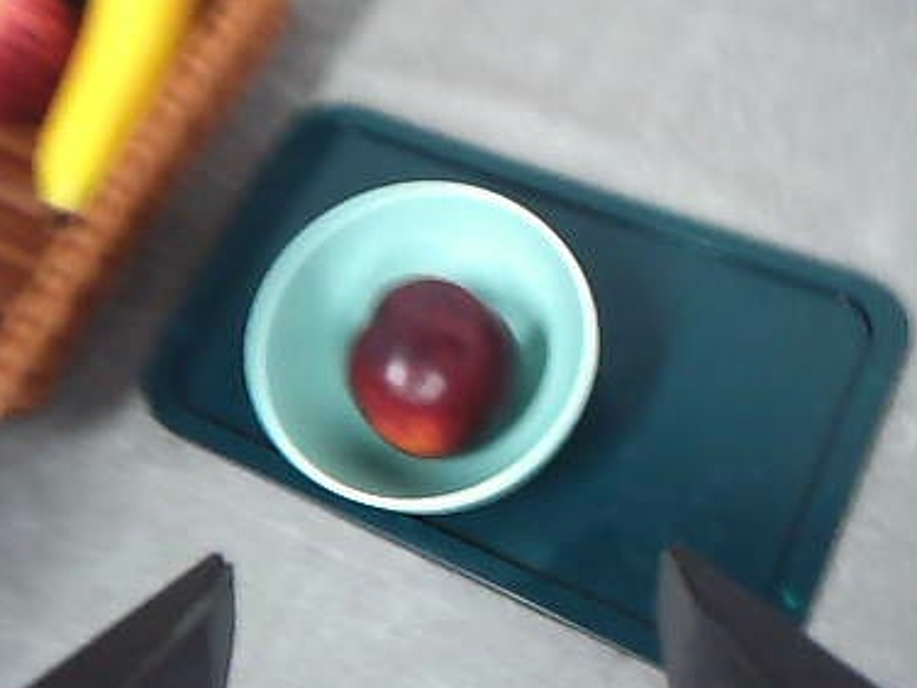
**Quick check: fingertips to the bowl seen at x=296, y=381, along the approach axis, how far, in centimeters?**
It's 25.7 centimeters.

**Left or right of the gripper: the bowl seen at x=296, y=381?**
Left, judging by the image.

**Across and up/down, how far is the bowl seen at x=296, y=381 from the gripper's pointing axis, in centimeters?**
Shift 5.3 centimeters to the left and 9.1 centimeters down.

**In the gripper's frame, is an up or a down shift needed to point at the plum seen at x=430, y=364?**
You'd move down.

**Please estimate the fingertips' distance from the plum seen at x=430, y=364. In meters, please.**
Around 0.248 meters to the plum seen at x=430, y=364.

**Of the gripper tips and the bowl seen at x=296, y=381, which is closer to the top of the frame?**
The bowl seen at x=296, y=381 is nearer the top of the frame than the gripper tips.

